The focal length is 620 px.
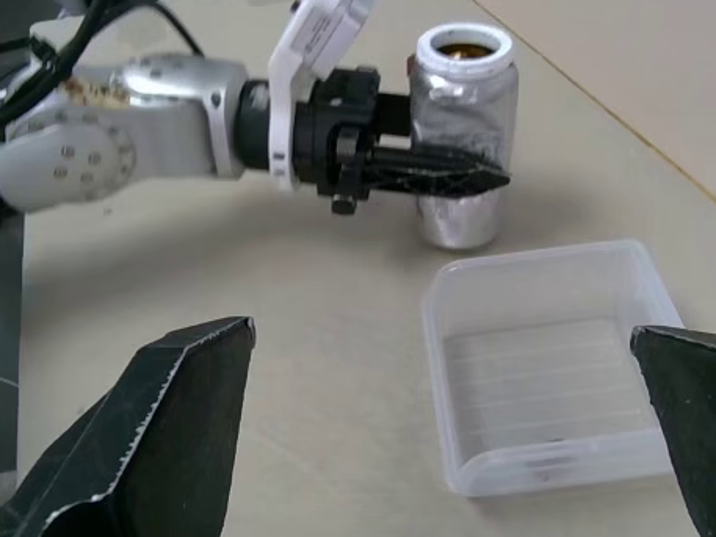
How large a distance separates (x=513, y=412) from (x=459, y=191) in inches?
4.36

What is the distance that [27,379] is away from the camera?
0.311m

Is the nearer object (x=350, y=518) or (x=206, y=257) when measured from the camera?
(x=350, y=518)

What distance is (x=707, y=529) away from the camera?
7.9cm

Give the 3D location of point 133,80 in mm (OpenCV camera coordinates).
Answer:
(-111, -93, 316)

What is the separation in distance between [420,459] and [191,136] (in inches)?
7.63

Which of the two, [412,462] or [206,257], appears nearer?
[412,462]

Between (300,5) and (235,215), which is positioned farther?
(235,215)

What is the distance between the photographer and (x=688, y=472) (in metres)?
0.084

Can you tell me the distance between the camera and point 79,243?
385mm

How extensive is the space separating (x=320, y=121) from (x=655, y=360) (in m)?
0.236

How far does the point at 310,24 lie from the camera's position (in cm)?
28.4

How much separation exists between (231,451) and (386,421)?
0.199 m

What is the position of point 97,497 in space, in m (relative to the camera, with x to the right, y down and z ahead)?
(-0.024, 0.021, 0.058)

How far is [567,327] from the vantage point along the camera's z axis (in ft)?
0.990

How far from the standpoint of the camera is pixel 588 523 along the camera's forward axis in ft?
0.783

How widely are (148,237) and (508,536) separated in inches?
10.42

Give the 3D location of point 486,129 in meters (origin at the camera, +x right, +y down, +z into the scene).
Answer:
(0.064, -0.069, 0.304)

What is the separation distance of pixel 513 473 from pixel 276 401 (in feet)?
0.380

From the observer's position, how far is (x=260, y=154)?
0.322 metres

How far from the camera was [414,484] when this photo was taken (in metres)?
0.260
